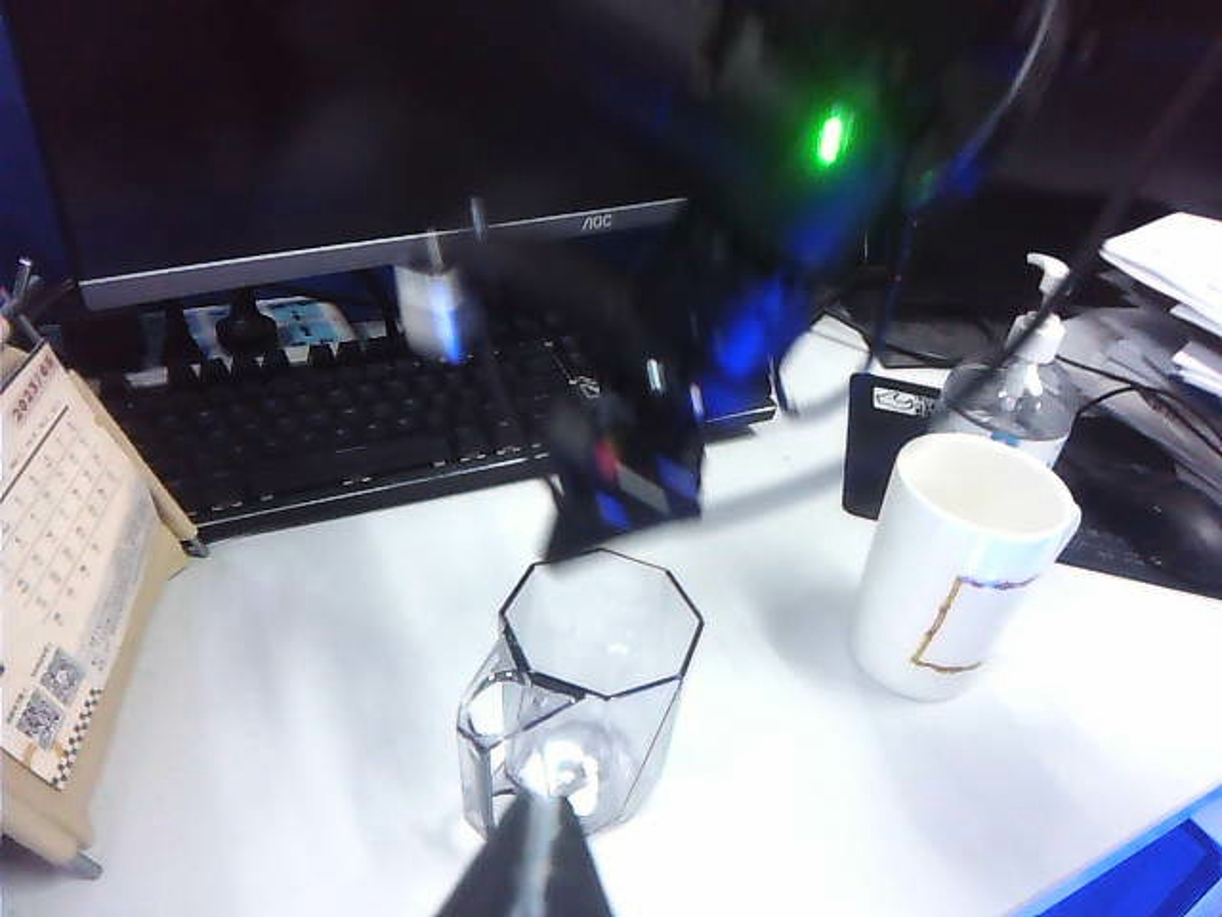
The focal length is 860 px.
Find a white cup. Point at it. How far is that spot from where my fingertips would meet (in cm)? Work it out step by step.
Where the fingertips would meet: pixel (542, 808), depth ≈ 9.5 cm
White cup: pixel (955, 566), depth ≈ 40.1 cm
Ahead = object depth - fingertip depth = 40.1 - 9.5 = 30.6 cm
Right of the fingertips ≈ 16.1 cm
Down from the fingertips ≈ 1.1 cm
Straight-line distance = √(ahead² + right² + down²) = √(30.6² + 16.1² + 1.1²) = 34.6 cm
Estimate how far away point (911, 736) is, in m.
0.441
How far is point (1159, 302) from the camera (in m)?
0.675
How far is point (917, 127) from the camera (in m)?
0.244
